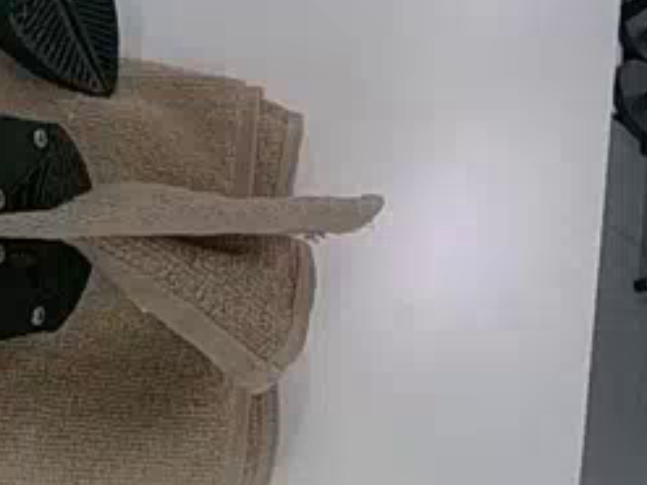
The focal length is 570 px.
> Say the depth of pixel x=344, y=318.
31.3 cm.
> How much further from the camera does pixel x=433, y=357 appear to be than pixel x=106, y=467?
10.9 cm.
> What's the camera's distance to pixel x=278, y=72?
33.5 cm.
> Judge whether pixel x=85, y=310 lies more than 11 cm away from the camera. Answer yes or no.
Yes.
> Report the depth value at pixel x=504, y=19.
44.8 cm.
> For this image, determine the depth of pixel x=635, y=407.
162.0 cm.
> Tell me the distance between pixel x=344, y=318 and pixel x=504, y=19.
28.6 cm.
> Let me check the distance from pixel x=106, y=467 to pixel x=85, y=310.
6.5 cm.
